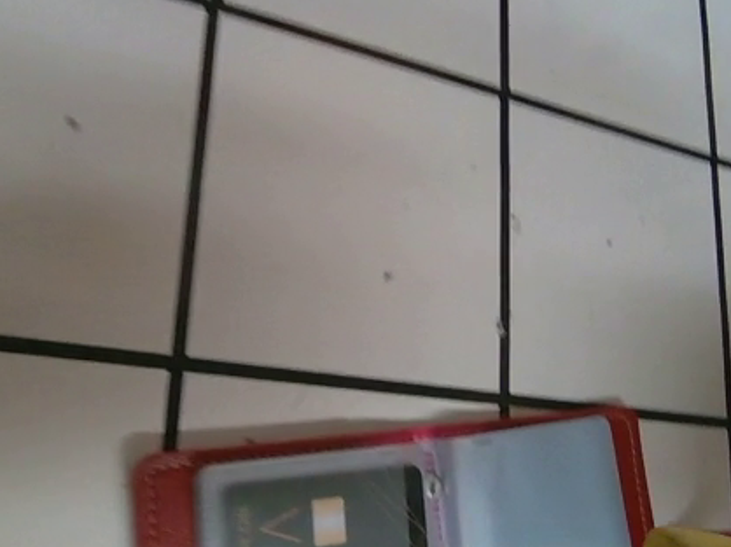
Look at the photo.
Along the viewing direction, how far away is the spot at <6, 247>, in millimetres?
Roughly 152 millimetres.
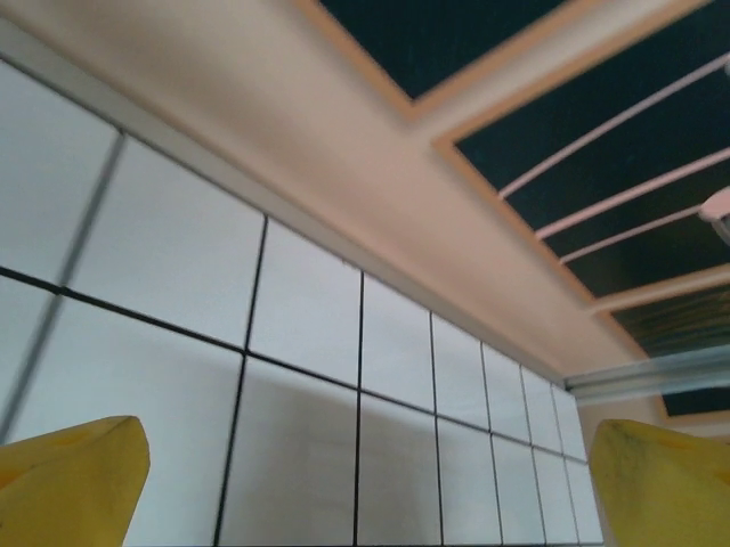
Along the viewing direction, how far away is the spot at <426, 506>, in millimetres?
Roughly 344 millimetres.
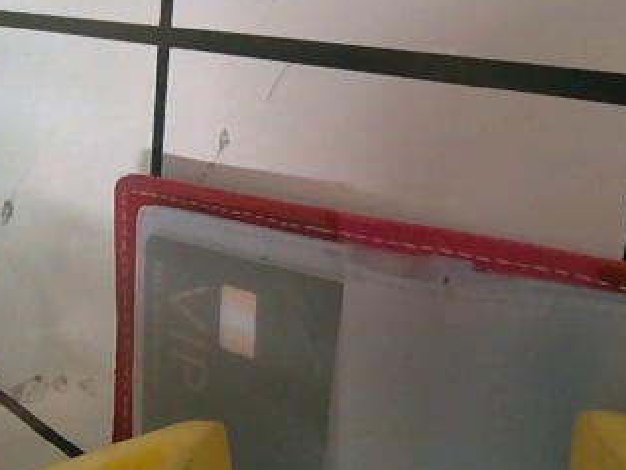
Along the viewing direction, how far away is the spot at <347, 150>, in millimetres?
Roughly 124 millimetres.
